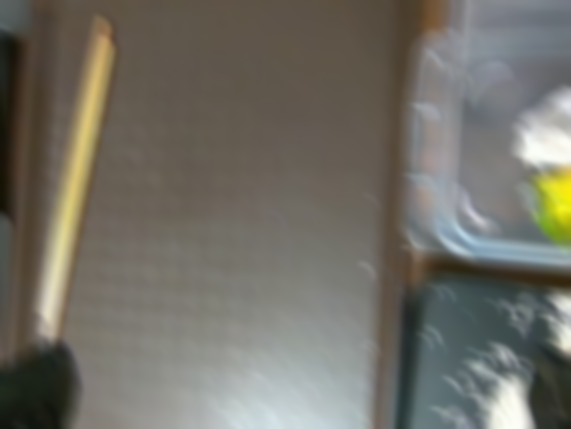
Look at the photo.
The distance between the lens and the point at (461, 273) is 29 centimetres.
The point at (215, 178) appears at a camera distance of 33 centimetres.
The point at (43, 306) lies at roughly 37 centimetres from the camera.
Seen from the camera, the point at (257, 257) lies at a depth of 32 centimetres.
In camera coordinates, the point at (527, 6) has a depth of 28 centimetres.
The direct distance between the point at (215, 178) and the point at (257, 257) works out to 7 centimetres.
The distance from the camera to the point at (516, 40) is 28 centimetres.
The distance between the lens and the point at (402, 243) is 30 centimetres.
